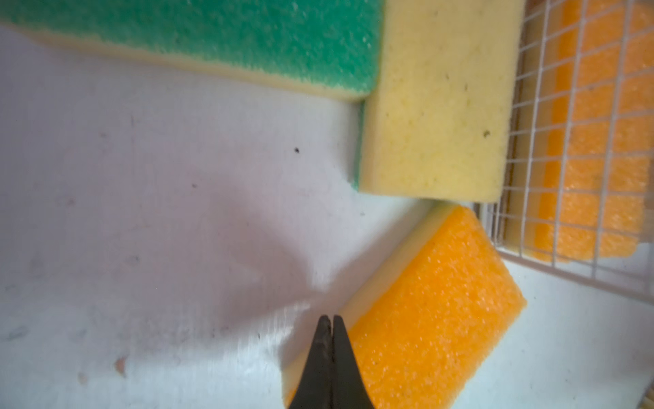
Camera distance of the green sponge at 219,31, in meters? 0.072 meters, roughly.
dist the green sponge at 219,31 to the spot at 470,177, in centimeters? It comes to 11.1 centimeters.
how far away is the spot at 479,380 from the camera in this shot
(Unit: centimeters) Roughly 14.8 centimeters from the viewpoint.
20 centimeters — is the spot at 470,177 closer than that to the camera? yes
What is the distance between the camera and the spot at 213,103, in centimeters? Estimated at 9.1 centimeters.
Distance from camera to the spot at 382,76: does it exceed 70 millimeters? yes
